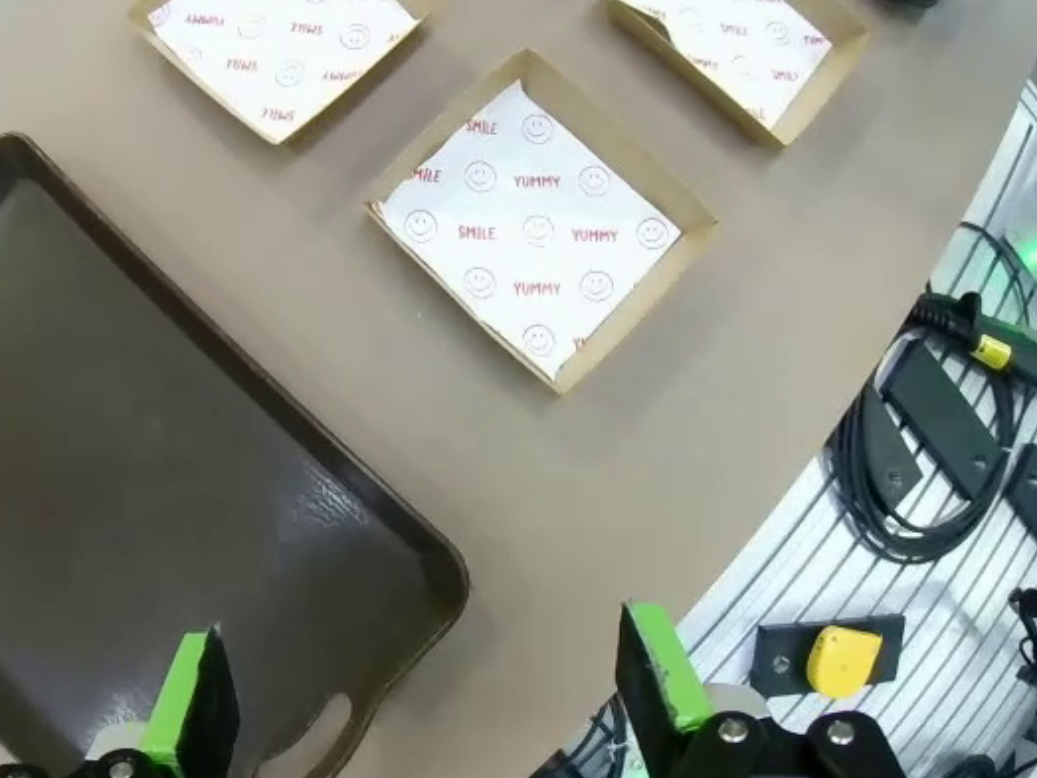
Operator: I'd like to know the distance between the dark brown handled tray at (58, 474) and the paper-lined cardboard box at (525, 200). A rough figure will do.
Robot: A straight line from the dark brown handled tray at (58, 474) to the paper-lined cardboard box at (525, 200) would be 309 millimetres long.
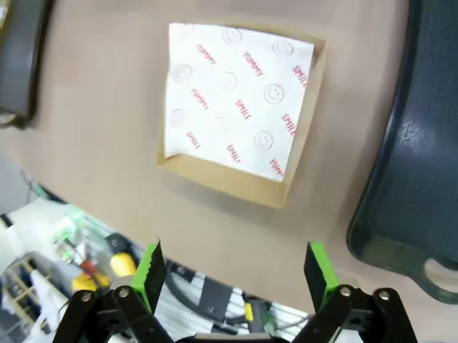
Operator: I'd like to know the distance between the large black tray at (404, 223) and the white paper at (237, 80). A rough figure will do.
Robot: A straight line from the large black tray at (404, 223) to the white paper at (237, 80) would be 209 millimetres long.
